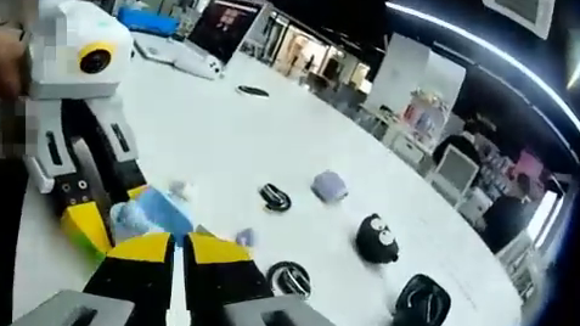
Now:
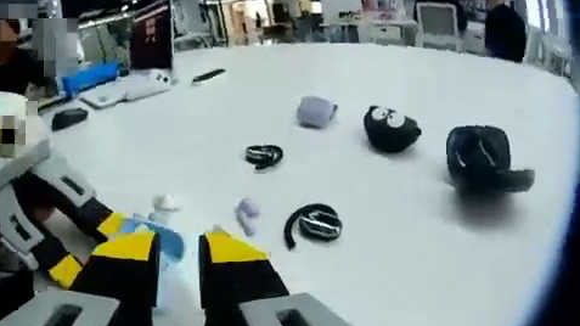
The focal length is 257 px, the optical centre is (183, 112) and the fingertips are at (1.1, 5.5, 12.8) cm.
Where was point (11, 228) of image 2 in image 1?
[45, 143]
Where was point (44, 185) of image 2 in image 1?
[91, 119]
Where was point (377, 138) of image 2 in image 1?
[363, 242]
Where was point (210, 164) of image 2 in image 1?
[231, 177]
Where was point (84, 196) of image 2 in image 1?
[127, 154]
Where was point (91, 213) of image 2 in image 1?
[127, 174]
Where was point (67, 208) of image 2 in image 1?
[103, 153]
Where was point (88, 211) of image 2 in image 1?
[125, 169]
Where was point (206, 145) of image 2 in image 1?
[232, 156]
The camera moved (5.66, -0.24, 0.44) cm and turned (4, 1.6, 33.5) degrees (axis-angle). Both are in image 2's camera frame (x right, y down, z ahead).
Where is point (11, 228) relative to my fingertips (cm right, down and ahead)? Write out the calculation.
In image 1: (45, 143)
Lens distortion: too large to triangulate
Depth by eye: about 13.9 cm
Right of the camera: about -12.2 cm
Down from the camera: about 8.3 cm
From the fingertips = (right, down, depth) - fingertips = (-12.2, 8.3, 13.9) - (1.1, 5.5, 12.8) = (-13.3, 2.8, 1.1) cm
Would closing now pinch that exact spot? no
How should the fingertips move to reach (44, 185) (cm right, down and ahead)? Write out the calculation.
In image 1: (91, 119)
Lens distortion: too large to triangulate
Depth by eye: about 18.3 cm
Right of the camera: about -11.4 cm
Down from the camera: about 6.0 cm
From the fingertips = (right, down, depth) - fingertips = (-11.4, 6.0, 18.3) - (1.1, 5.5, 12.8) = (-12.5, 0.5, 5.5) cm
Would closing now pinch that exact spot? no
